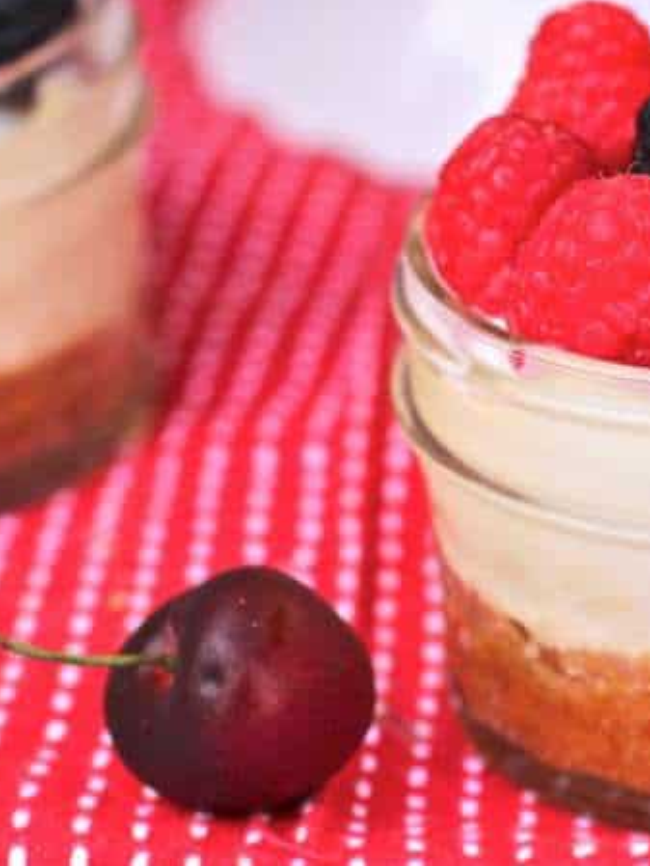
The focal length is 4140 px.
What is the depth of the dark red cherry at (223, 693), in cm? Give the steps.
Edge pixels: (103, 691), (375, 691)
Actual size ≈ 2.4 cm
Size in the image = 375 − 103 = 272 px
Depth = focal length × actual size ÷ size in the image = 4140 × 2.4 ÷ 272 = 36.5 cm
